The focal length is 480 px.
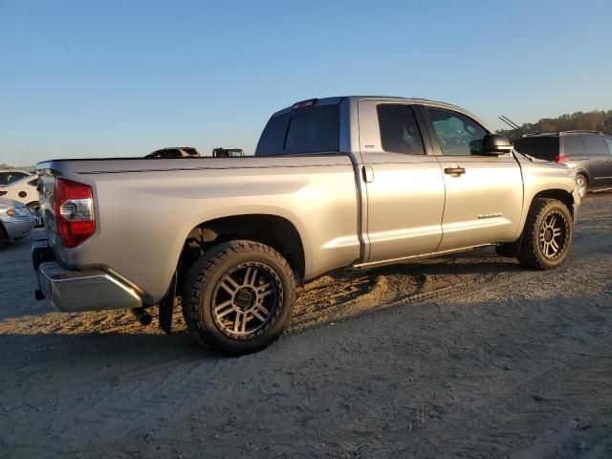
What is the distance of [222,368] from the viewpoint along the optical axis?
339 cm

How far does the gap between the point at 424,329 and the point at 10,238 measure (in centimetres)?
871

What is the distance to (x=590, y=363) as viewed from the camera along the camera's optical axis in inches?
125

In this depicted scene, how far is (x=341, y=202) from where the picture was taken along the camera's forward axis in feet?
12.9

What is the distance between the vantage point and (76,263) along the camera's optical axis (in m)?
3.04

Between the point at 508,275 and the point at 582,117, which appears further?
the point at 582,117

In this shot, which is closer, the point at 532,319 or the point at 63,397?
the point at 63,397

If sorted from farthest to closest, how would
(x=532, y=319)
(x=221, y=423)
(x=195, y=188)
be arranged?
(x=532, y=319)
(x=195, y=188)
(x=221, y=423)

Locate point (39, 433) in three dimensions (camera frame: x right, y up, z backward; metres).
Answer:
(-1.48, -1.14, -2.69)

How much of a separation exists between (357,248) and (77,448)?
2481mm

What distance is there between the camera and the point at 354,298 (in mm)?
4891

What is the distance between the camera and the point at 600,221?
916cm

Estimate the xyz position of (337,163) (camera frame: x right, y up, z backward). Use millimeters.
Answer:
(256, 539, -3969)

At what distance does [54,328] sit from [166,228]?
2.05 meters

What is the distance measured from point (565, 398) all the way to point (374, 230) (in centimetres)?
193

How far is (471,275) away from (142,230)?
3.85 metres

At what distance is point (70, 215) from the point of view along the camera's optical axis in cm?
300

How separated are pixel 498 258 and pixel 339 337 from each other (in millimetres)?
3394

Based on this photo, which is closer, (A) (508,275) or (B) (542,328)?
(B) (542,328)

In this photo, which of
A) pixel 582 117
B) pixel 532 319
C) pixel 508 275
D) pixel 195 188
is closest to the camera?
pixel 195 188

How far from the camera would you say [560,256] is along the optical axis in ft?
18.6

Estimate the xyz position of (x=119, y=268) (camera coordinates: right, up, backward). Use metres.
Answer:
(-1.21, -0.25, -3.13)

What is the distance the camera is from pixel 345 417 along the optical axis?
2.68 metres
